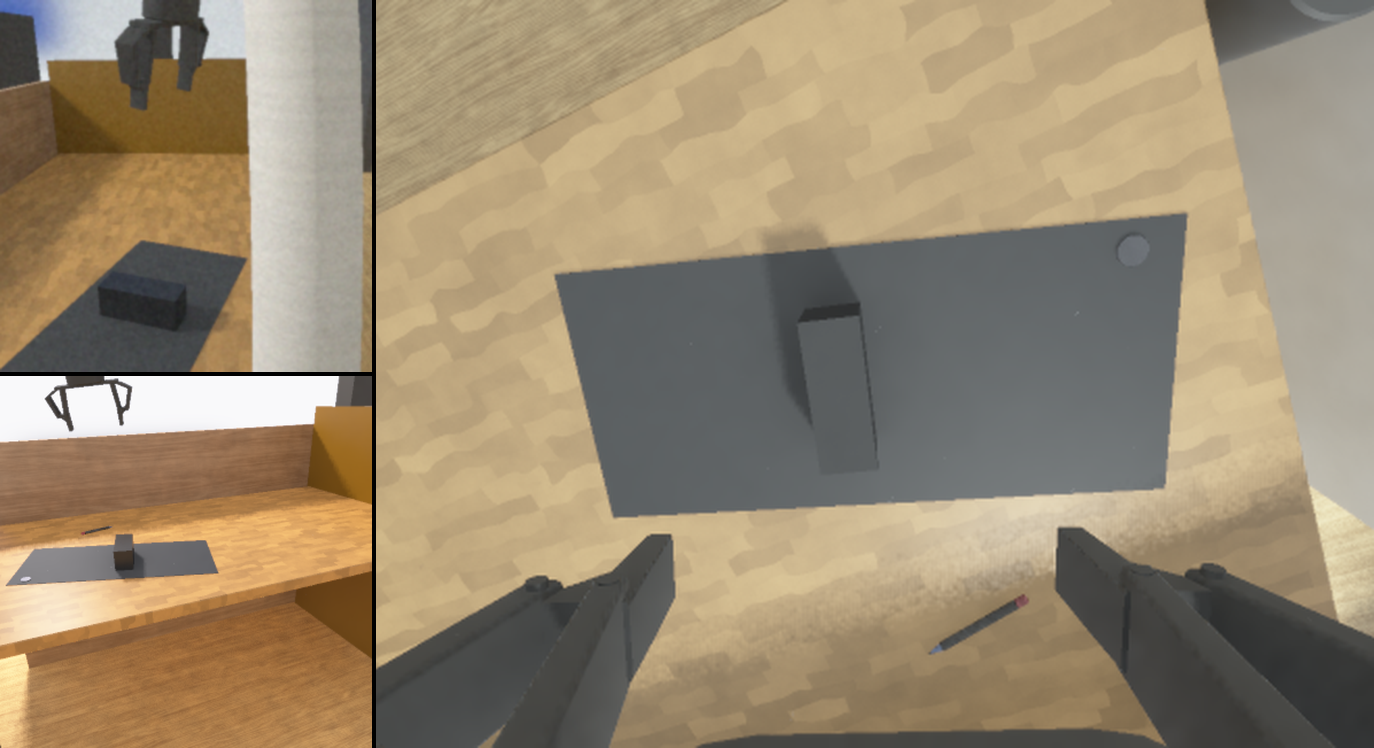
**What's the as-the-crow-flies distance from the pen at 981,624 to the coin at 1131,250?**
approx. 357 mm

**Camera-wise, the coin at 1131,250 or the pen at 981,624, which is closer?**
the coin

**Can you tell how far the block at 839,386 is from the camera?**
approx. 438 mm

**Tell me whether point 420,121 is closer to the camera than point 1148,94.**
no

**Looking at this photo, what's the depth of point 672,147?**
approx. 432 mm

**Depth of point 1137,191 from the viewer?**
approx. 449 mm

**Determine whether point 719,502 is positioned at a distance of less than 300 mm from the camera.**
no

